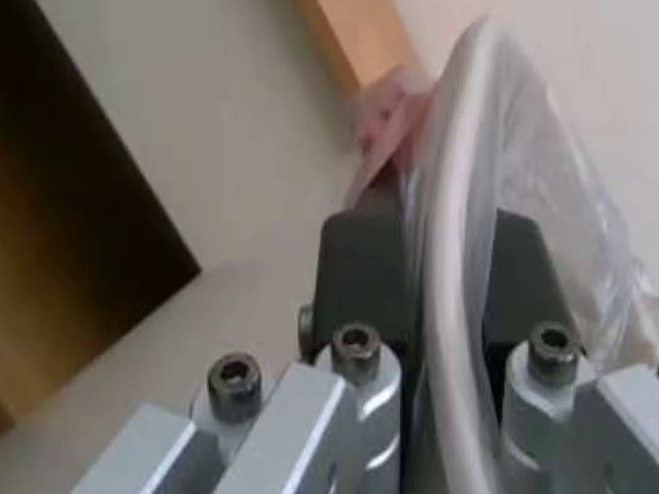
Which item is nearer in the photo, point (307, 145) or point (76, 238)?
point (307, 145)

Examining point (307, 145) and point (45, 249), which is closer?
point (307, 145)

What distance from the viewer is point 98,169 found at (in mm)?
739

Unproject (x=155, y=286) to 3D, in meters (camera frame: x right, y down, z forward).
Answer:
(-0.207, 0.034, 0.746)

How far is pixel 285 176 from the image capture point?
1.374 feet

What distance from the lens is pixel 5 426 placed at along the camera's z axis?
1.743 ft

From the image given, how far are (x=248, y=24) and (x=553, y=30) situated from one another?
440 millimetres

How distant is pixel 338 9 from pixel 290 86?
5.4 cm

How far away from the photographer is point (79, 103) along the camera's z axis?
741 millimetres

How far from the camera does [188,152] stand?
422 millimetres

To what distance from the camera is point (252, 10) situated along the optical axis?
38.2 centimetres

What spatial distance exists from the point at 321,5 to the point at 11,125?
43.2cm

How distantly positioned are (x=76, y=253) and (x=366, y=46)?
382 mm

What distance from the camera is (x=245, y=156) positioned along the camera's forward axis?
418 millimetres

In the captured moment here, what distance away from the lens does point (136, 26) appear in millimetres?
398

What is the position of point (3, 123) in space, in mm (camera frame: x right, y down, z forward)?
(-334, -96, 635)

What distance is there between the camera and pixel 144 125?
420mm

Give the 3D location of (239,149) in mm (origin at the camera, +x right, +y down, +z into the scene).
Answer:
(-60, -51, 417)

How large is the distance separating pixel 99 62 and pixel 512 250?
0.360 meters

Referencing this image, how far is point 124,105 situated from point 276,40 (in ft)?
0.373
